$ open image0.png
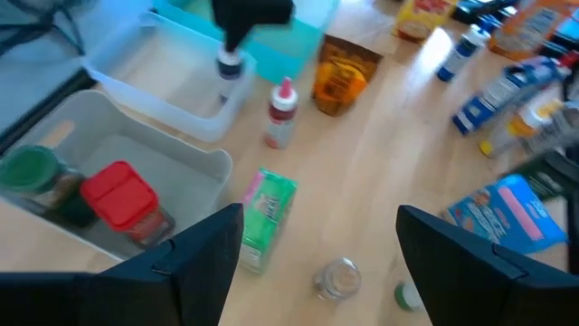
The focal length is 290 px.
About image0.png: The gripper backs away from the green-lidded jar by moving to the right.
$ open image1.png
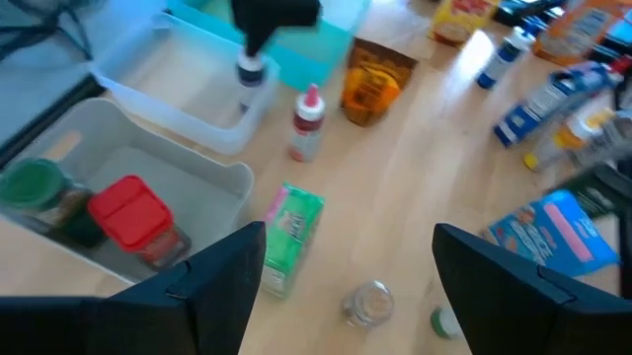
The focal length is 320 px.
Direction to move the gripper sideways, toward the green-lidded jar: left.
